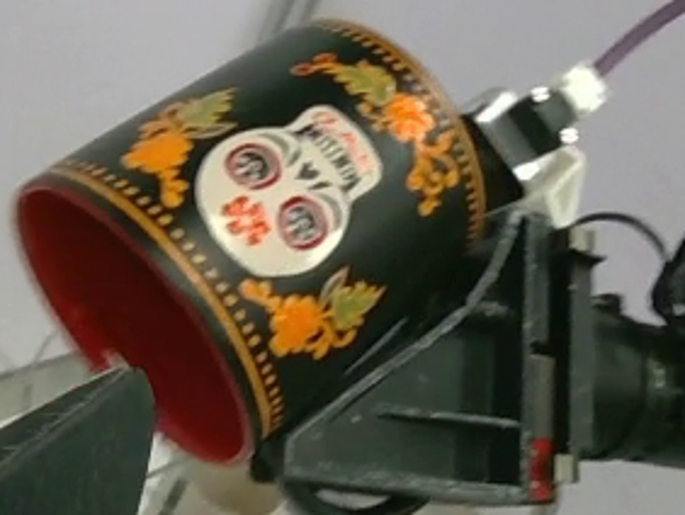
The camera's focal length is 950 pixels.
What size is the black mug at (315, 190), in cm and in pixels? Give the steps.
Real size ≈ 14.5 cm
Endpoints: (86, 356), (445, 98)
Apparent size = √((445 - 86)² + (356 - 98)²) = 442 px
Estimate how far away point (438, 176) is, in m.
0.296
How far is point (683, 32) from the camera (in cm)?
76.9
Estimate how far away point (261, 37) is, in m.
0.937
